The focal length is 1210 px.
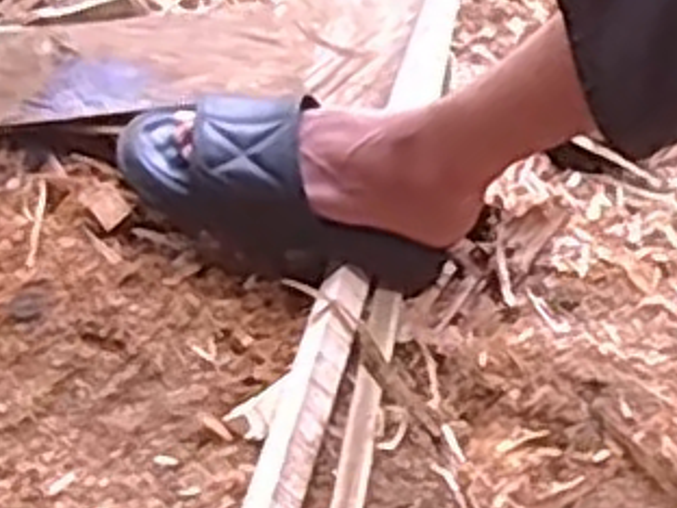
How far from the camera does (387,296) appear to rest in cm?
96.3

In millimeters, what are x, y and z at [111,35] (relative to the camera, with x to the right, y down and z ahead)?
(-201, -191, 1069)

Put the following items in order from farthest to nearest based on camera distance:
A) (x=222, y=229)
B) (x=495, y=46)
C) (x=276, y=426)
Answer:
(x=495, y=46) → (x=222, y=229) → (x=276, y=426)

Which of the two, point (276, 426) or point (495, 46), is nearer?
point (276, 426)

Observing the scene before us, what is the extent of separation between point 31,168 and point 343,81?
29.4 cm

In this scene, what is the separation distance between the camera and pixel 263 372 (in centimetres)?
88.8

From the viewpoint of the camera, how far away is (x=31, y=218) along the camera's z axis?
3.157 ft

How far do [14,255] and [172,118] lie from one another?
0.166 meters

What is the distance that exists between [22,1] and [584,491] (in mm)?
669

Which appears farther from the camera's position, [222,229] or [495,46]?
[495,46]

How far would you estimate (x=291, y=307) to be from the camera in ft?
3.077

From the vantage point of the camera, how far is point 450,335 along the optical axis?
960 millimetres

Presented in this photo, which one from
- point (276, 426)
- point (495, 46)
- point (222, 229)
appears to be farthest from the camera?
point (495, 46)

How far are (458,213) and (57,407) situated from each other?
0.345 m

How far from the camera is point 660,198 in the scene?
1.099 metres

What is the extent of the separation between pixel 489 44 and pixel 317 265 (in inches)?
15.72

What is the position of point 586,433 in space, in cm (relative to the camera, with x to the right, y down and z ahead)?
(17.5, 12.9, 89.5)

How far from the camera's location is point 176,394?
0.859m

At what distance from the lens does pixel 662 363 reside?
3.156 feet

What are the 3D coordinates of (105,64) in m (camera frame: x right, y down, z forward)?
(-0.202, -0.163, 1.045)

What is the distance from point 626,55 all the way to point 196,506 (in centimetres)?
39.1

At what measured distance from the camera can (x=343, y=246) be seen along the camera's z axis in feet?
3.151

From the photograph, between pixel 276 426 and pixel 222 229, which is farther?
pixel 222 229
